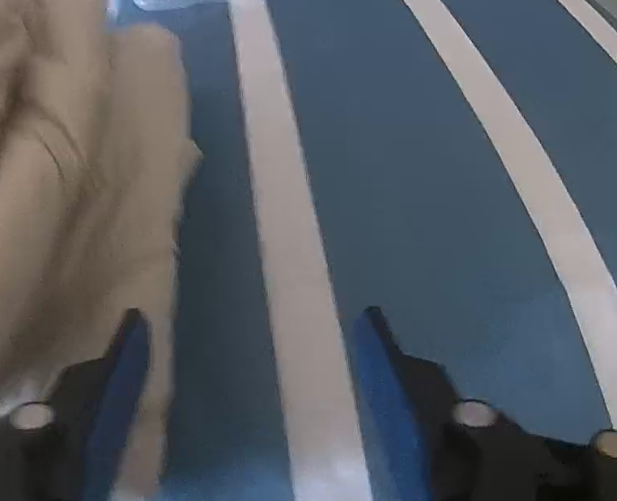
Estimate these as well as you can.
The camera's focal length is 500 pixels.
Operator: What's the range from the camera to pixel (104, 393)?
[1] 45 millimetres [2] 82 millimetres
Robot: [2] 82 millimetres
Operator: For this photo, is pixel (3, 452) or pixel (303, 80) closer to the camera?
[1] pixel (3, 452) [2] pixel (303, 80)
Robot: [1] pixel (3, 452)
Operator: What's the range from the camera to pixel (1, 245)?
[1] 119 millimetres [2] 293 millimetres [3] 76 millimetres [4] 187 millimetres
Robot: [1] 119 millimetres
Operator: When you look at this photo, can you tell me which of the two, pixel (287, 191) or pixel (29, 430), is positioned farther away from the camera that took it?
[1] pixel (287, 191) [2] pixel (29, 430)
Robot: [1] pixel (287, 191)
Operator: Roughly how far is pixel (104, 393) from pixel (29, 430) in the actual scene, in millimeters?
Robot: 16 millimetres
Operator: Between pixel (1, 245) and pixel (565, 168), how far is it?
[1] 81 millimetres [2] 259 millimetres [3] 145 millimetres
Robot: [2] 259 millimetres
